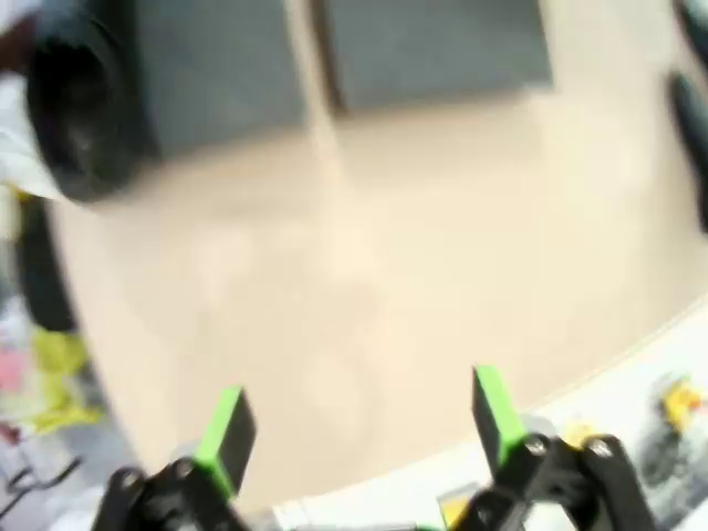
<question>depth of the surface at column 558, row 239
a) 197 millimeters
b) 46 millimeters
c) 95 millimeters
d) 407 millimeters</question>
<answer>d</answer>
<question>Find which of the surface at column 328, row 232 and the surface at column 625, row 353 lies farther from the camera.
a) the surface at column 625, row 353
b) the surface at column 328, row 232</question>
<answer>a</answer>
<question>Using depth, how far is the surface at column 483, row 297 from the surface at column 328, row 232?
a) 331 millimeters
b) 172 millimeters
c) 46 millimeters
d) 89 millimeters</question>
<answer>b</answer>
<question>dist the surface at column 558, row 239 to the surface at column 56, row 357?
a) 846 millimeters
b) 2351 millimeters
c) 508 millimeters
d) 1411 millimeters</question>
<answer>d</answer>
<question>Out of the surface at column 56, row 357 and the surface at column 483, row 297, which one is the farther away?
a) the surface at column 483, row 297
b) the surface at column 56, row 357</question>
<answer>b</answer>
